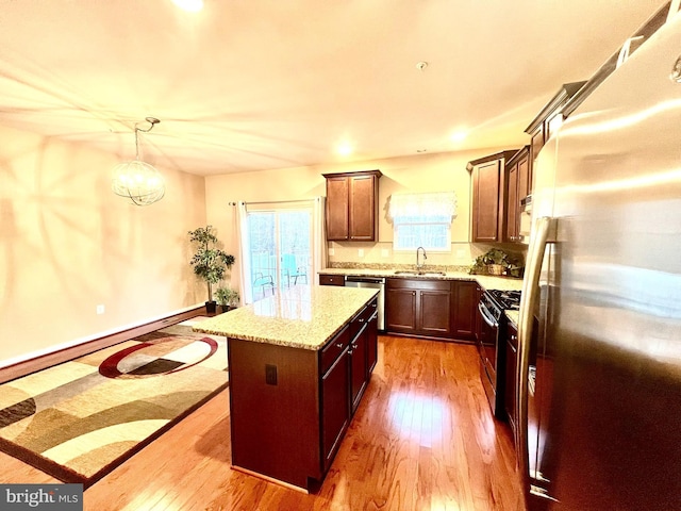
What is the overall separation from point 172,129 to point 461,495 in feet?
13.6

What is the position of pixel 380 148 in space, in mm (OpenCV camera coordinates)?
(571, -1532, 4039)

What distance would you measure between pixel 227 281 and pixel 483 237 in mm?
4724

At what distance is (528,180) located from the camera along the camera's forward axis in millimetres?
2645

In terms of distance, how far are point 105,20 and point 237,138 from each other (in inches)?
76.5

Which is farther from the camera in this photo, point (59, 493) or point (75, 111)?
point (75, 111)

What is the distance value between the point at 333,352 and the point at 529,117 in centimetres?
309

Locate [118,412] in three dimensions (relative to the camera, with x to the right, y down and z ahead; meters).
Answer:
(-1.81, 1.28, 2.29)

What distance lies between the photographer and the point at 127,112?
109 inches

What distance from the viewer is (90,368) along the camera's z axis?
305cm

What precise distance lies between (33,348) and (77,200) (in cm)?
188

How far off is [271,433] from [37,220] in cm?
393

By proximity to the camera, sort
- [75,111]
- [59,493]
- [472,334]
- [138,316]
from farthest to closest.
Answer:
[138,316], [472,334], [75,111], [59,493]

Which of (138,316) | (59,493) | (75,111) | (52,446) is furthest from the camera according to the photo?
(138,316)

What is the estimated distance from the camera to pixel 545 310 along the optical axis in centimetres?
72

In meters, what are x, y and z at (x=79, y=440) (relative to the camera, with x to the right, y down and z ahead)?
(-1.84, 1.30, 1.98)

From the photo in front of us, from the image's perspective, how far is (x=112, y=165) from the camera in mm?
4141

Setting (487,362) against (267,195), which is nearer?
(487,362)

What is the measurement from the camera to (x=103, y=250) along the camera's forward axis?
13.4 feet

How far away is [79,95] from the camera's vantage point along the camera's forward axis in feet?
7.97

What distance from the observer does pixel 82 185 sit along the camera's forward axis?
12.5 feet

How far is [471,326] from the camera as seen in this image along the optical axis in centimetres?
369

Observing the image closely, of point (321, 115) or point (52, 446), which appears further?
point (321, 115)
